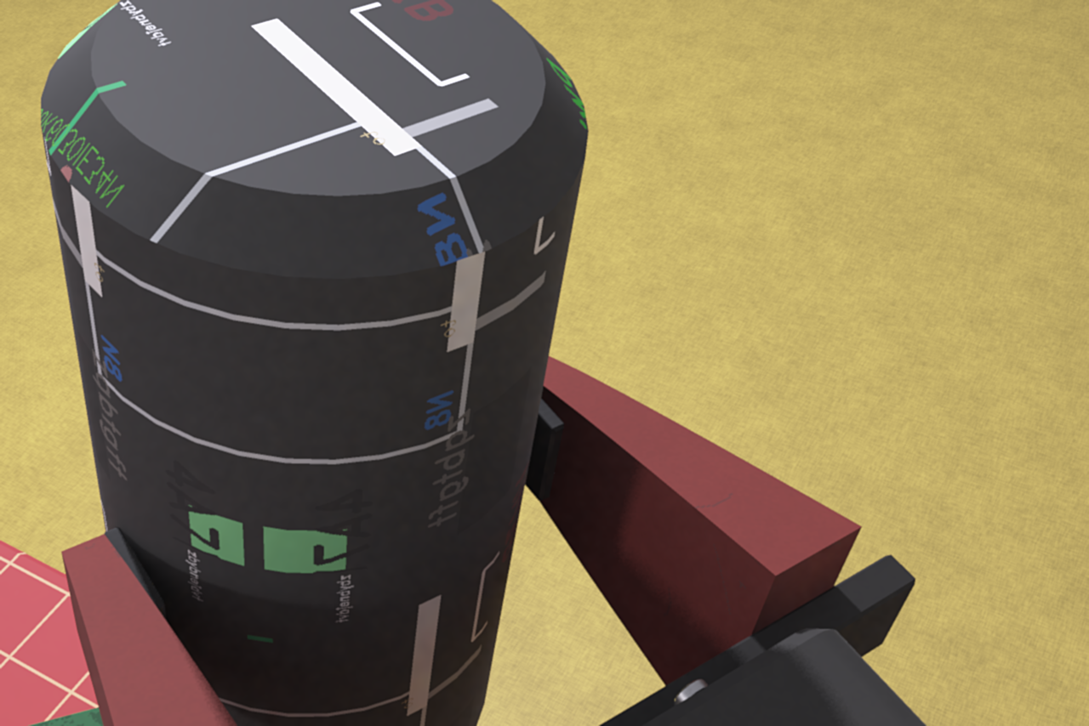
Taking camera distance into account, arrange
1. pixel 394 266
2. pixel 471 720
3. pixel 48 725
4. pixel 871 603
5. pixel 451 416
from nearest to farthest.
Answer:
pixel 394 266, pixel 451 416, pixel 871 603, pixel 471 720, pixel 48 725

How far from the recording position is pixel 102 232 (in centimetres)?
14.2

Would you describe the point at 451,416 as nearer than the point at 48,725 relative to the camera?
Yes

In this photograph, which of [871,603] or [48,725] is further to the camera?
[48,725]

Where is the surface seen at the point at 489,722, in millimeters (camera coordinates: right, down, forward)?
(-59, 384, 1432)

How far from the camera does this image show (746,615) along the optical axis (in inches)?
7.27

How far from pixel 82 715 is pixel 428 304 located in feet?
0.897

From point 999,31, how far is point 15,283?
1635 mm

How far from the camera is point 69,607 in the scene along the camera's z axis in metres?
0.428

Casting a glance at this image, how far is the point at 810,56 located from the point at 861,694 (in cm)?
219.2

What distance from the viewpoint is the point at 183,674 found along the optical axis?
0.160m

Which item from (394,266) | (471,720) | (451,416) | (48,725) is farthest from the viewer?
(48,725)

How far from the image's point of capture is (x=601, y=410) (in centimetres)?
20.4

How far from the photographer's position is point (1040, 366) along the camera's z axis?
174.0 cm

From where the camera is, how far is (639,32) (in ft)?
7.632

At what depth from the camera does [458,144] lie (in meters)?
0.146

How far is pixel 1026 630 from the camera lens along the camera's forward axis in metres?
1.473

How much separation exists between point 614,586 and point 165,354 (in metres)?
0.091

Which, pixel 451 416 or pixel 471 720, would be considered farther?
pixel 471 720

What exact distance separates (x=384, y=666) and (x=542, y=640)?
1.333 m

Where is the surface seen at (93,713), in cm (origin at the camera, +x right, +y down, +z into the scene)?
(-12.4, 9.7, 37.0)

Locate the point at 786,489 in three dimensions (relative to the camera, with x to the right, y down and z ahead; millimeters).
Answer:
(34, 18, 190)

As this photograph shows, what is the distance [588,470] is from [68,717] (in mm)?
228
